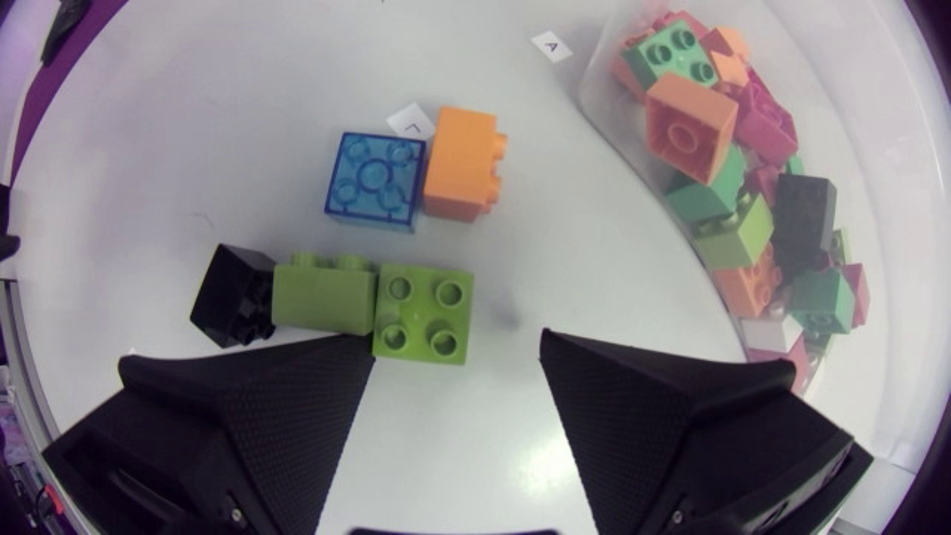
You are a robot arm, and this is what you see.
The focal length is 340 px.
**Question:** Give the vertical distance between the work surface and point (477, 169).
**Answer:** 3.1cm

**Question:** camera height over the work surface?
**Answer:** 12.9cm

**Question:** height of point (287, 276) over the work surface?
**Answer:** 3.1cm

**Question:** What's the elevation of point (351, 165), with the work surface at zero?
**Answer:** 1.8cm

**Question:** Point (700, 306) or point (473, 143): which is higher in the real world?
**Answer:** point (473, 143)

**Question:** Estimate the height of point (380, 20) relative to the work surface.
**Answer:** 0.0cm

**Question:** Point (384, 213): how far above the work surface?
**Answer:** 1.8cm

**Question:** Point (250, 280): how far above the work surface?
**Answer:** 2.9cm

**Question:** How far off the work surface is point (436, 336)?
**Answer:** 2.3cm

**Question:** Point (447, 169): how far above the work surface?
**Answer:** 3.1cm

